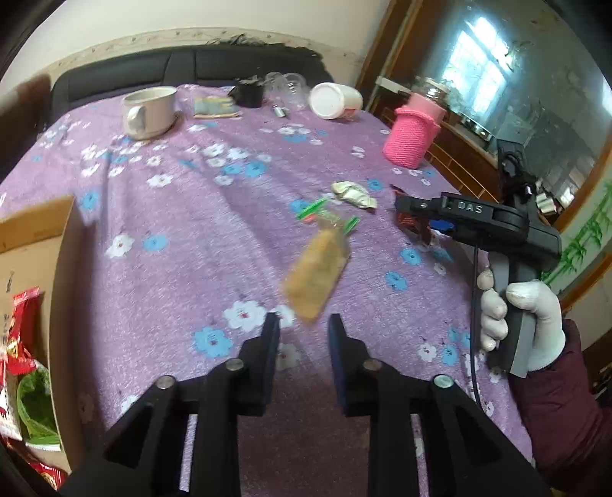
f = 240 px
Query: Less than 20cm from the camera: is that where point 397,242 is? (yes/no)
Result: no
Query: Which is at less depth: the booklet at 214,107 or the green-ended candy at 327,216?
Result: the green-ended candy
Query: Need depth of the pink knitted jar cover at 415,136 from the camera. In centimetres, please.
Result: about 33.4cm
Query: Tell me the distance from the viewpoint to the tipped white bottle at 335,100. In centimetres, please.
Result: about 39.8cm
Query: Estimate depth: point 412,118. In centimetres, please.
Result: about 31.7cm
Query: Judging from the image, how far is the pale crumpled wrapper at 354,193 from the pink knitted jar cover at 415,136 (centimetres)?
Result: about 21.2cm
